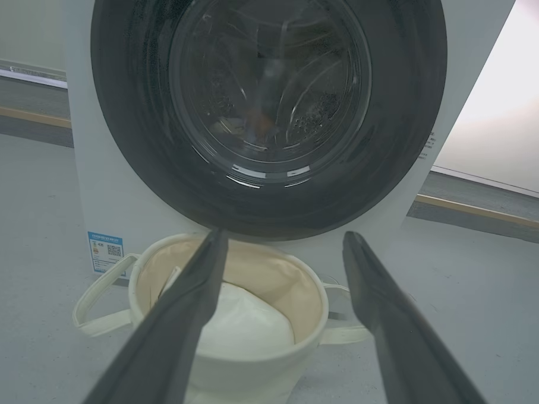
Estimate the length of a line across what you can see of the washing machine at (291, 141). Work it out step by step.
True span ≈ 60.5 cm
Opposite edges: (73, 141), (443, 141)
Span in the image = 443 - 73 = 370 px
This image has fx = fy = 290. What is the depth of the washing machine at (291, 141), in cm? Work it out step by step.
Distance = focal length × true span / span in the image = 290 × 60.5 / 370 = 47.4 cm
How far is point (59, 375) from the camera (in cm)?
48.9
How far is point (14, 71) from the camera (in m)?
1.109
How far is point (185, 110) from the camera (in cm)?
46.8
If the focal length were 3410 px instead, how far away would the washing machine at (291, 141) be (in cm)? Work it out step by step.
Distance = focal length × true span / span in the image = 3410 × 60.5 / 370 = 557.6 cm
